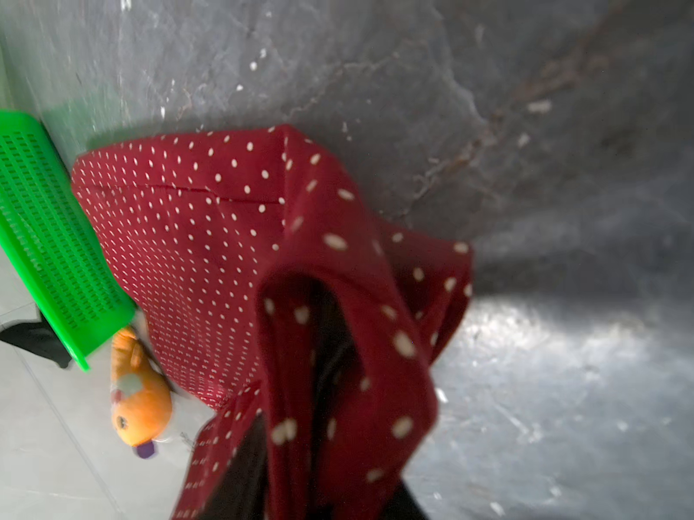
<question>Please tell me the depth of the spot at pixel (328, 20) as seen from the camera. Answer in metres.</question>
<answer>0.093m from the camera.</answer>
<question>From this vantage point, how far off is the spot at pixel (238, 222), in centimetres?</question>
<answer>Close to 14.3cm.</answer>
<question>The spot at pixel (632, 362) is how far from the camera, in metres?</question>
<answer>The spot at pixel (632, 362) sits about 0.087m away.</answer>
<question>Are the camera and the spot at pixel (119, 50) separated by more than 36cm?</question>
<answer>No</answer>
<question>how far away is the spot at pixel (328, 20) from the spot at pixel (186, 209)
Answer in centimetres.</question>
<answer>I'd say 12.9cm.</answer>
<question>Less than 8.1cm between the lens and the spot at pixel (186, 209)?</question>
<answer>No</answer>
